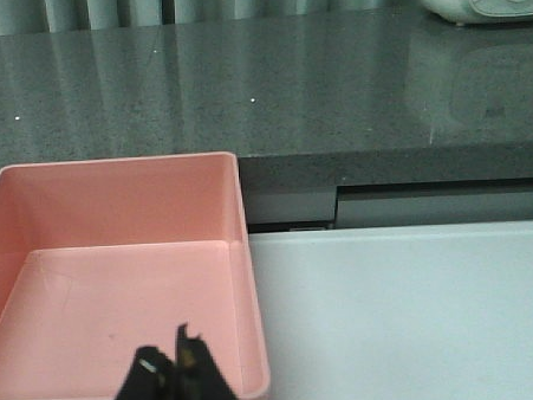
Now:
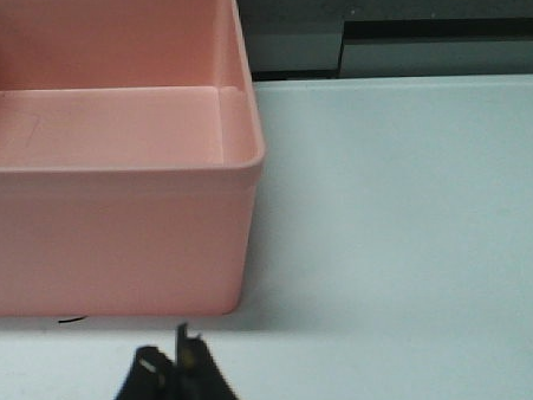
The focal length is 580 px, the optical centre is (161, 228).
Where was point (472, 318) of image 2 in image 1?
out of view
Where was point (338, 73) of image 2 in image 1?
[334, 224]
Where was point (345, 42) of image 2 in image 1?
[339, 199]
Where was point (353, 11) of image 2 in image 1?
[344, 178]
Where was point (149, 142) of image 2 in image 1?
[169, 305]
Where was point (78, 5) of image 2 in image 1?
[104, 182]
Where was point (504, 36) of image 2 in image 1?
[480, 191]
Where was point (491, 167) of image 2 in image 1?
[473, 330]
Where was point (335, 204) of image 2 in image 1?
[335, 372]
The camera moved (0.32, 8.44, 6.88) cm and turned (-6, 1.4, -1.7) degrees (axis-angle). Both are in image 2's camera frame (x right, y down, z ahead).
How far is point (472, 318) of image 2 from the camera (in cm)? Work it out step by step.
In image 1: out of view, so can't triangulate
Depth ≈ 31.1 cm
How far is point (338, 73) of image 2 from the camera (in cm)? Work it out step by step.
In image 1: (334, 224)
Lens distortion: small
With the camera's turn undone = (334, 224) rotated by (6, -1.4, 1.7) degrees = (321, 168)
Disparity in y = 168 - 73 = 95 px
Pixels from centre = 168 - 228 = -60 px
Depth = (focal length × move down - pixels from centre × move ahead) / disparity = (580 × 8.44 - (-60) × 6.88) / 95 = (4895.2 - (-412.8)) / 95 = 5308 / 95 = 55.9 cm
